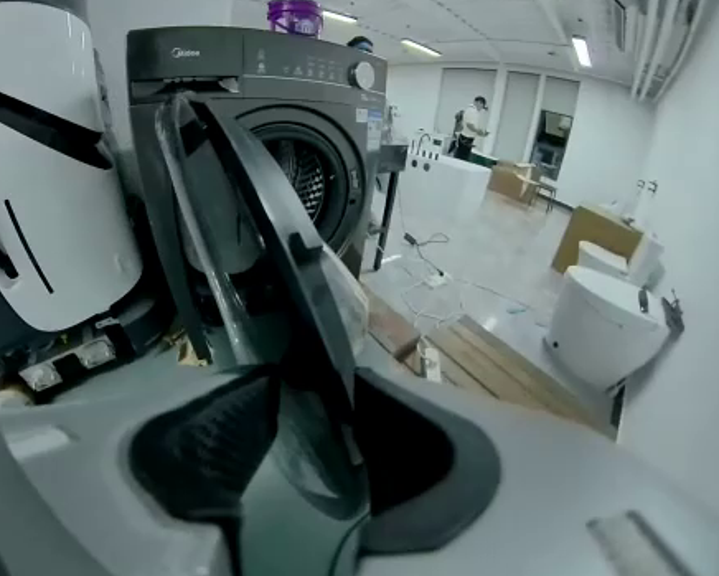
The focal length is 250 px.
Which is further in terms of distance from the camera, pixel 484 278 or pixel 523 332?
pixel 484 278

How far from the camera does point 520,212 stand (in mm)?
3455

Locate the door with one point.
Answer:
(258, 218)

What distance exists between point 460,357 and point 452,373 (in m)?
0.129

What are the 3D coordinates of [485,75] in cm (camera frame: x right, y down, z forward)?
(285.9, -423.9, 392.6)

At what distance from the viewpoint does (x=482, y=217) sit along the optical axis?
3.011m

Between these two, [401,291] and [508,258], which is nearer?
[401,291]

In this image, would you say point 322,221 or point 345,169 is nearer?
point 345,169

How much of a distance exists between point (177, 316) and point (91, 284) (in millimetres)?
337

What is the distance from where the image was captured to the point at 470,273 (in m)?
1.904

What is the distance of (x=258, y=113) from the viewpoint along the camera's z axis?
368 millimetres

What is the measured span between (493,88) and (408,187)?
347.5cm

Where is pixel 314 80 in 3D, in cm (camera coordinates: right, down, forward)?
(-7.8, -41.8, 39.3)

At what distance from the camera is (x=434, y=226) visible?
2.574 meters

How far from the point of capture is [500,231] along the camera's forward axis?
2.694 m

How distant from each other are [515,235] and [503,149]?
9.834 ft

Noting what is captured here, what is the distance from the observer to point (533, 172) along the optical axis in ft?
11.981

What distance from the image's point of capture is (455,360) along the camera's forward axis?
1.033 metres
